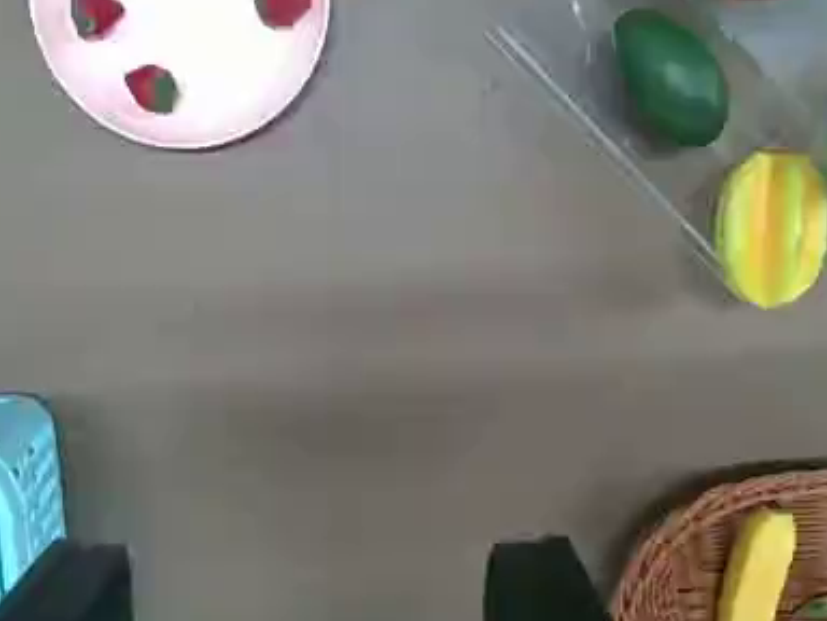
Question: How long is the fruit seen at (675,80) from one end to the other (centimeters)?
Answer: Roughly 8.7 cm.

Question: From where this photo was taken, how far away is the fruit seen at (675,80) (centimeters)?
Answer: Roughly 51.5 cm.

